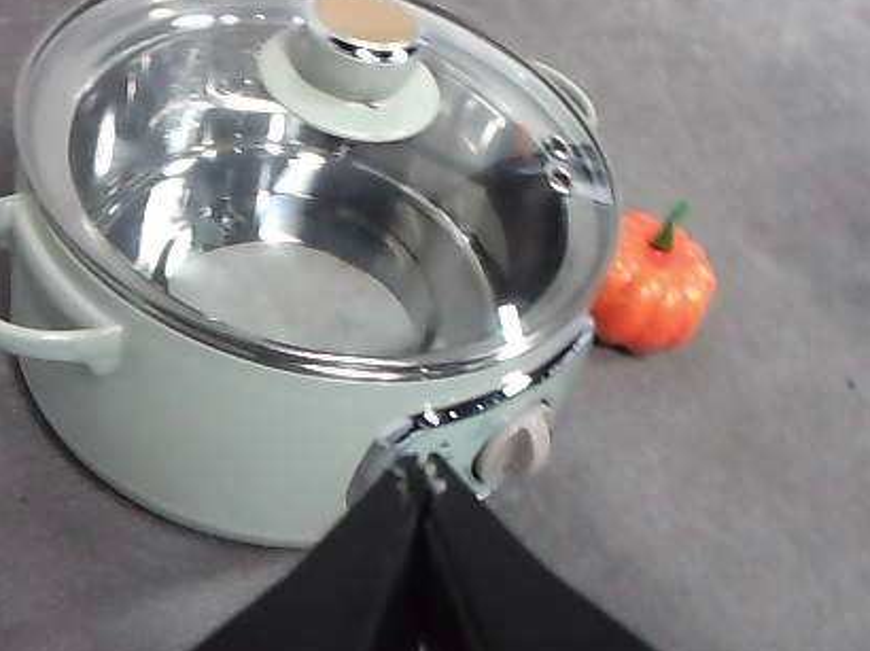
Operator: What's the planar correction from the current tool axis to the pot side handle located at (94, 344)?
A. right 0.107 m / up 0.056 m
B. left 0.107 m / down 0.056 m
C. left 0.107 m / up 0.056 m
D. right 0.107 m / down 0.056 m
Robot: B.
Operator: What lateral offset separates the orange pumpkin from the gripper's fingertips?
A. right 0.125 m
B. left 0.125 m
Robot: A.
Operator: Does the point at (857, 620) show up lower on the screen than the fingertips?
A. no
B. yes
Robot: B.
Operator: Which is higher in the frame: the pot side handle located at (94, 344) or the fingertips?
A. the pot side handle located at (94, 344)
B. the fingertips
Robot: A.
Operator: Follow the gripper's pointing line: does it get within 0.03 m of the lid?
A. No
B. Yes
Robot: A.
